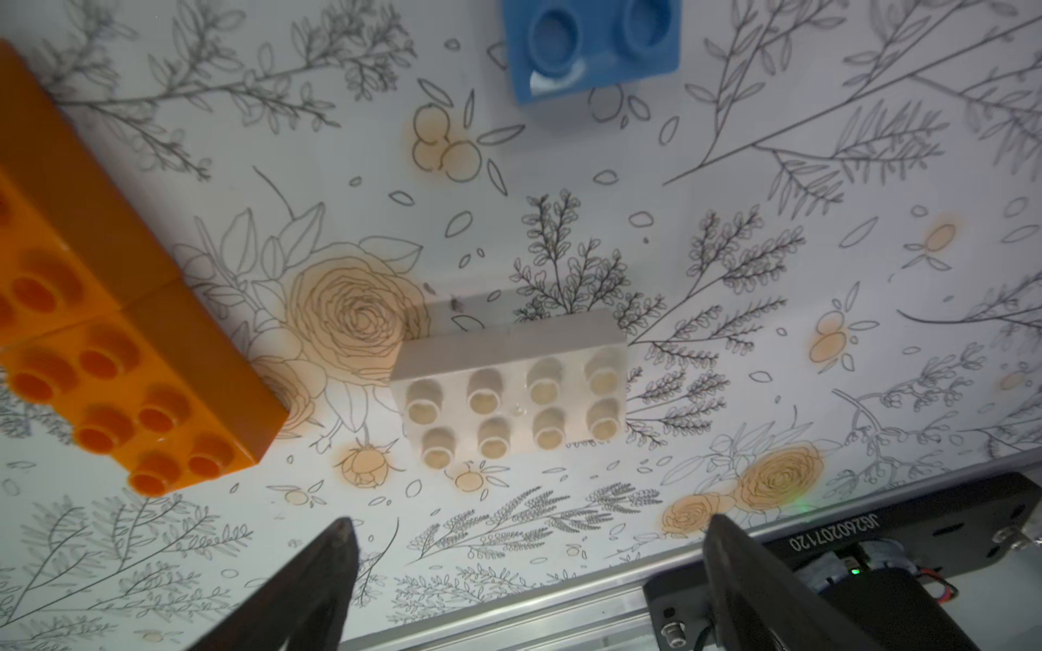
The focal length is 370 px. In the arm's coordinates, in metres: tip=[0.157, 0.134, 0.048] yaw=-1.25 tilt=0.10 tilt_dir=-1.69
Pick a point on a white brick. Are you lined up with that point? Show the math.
White brick: pixel (511, 395)
Where the gripper would land: (518, 423)
Offset right in the picture ≈ -0.003 m
Offset up in the picture ≈ 0.027 m
Picture right, in the arm's axes = (cos(yaw), sin(yaw)) = (cos(-1.25), sin(-1.25)) = (0.315, -0.949)
Picture up, in the arm's axes = (-sin(yaw), cos(yaw)) = (0.949, 0.315)
Move = offset right * picture right + offset up * picture up = -0.003 * (0.315, -0.949) + 0.027 * (0.949, 0.315) = (0.025, 0.011) m
New position = tip + move = (0.157, 0.134) + (0.025, 0.011) = (0.182, 0.145) m
Distance to move = sqrt(0.025^2 + 0.011^2) = 0.027 m
Lined up (within 0.02 m)? 0.027 >= 0.02, so no
